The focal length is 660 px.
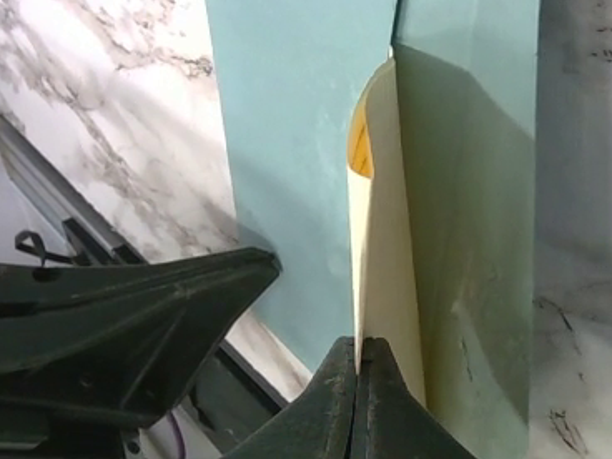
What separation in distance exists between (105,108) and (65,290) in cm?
15.0

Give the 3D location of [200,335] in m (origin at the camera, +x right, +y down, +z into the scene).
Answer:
(-0.042, 0.042, 0.267)

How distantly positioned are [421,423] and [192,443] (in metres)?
0.504

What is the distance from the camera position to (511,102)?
130mm

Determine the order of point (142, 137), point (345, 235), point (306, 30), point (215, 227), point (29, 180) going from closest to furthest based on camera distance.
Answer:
point (306, 30), point (345, 235), point (215, 227), point (142, 137), point (29, 180)

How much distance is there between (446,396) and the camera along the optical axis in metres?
0.175

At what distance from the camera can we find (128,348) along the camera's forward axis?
25.3 cm

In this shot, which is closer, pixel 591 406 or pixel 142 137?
pixel 591 406

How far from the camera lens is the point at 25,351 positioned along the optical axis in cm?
22.4

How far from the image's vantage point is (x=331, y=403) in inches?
4.01

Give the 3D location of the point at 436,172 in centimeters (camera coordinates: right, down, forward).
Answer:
(3.1, -1.4, 15.4)

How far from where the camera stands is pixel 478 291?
0.158 m

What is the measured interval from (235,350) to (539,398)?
0.241m

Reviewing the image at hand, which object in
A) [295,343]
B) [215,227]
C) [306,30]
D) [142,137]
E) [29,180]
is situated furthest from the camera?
[29,180]

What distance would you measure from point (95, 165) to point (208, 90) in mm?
208

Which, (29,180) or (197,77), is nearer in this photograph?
(197,77)

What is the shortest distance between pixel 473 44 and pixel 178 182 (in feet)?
0.695

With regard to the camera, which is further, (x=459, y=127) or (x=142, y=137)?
(x=142, y=137)

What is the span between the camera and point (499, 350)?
161 mm

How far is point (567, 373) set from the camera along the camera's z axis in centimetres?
15.2

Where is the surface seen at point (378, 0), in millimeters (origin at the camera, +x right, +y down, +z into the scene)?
(17, -52, 151)

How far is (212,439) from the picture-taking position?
1.638 ft

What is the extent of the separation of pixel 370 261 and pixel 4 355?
5.50 inches
